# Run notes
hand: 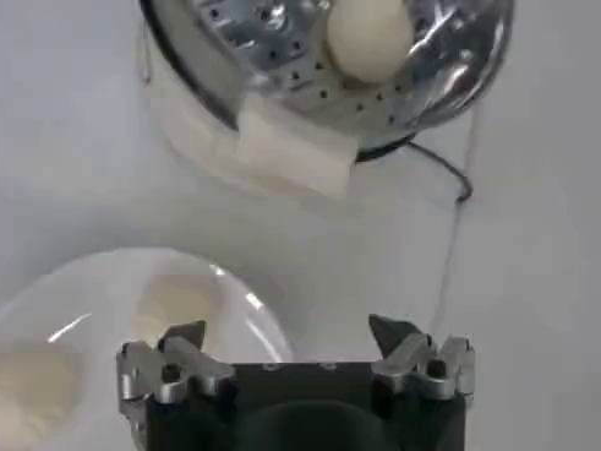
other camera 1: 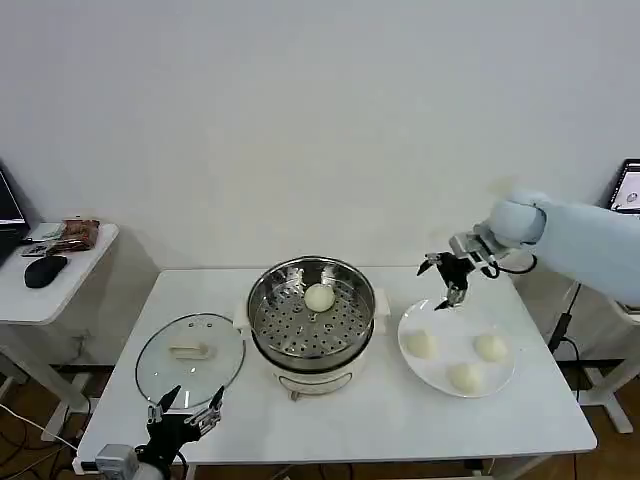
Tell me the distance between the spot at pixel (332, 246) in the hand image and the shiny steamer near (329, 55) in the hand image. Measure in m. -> 0.218 metres.
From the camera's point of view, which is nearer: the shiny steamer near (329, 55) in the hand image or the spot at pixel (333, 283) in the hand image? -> The shiny steamer near (329, 55) in the hand image.
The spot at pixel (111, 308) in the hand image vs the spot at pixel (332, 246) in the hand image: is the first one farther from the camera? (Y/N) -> N.
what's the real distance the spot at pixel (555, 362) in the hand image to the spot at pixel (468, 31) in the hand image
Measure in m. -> 0.489 metres.
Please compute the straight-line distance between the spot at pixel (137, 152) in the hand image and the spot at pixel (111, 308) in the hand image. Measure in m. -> 0.160 metres.
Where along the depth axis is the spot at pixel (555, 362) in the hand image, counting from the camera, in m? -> 0.589 metres.
